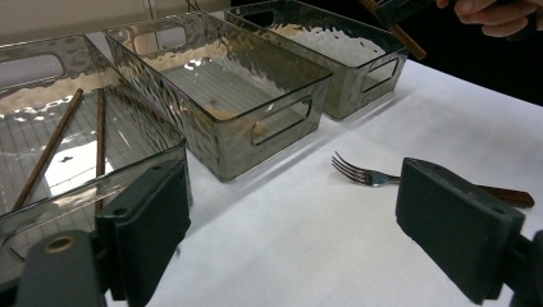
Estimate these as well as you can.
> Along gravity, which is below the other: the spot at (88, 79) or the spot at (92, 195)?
spot at (88, 79)
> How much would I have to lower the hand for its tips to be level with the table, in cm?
13.0
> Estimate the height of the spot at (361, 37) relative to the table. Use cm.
5.9
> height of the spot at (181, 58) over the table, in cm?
1.6
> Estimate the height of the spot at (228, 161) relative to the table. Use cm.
3.0
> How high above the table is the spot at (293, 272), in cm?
0.0
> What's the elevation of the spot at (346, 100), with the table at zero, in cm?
3.3
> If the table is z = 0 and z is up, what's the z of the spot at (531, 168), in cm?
0.0
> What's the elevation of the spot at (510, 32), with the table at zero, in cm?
13.0
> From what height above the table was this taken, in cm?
21.1
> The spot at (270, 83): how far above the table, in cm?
2.3
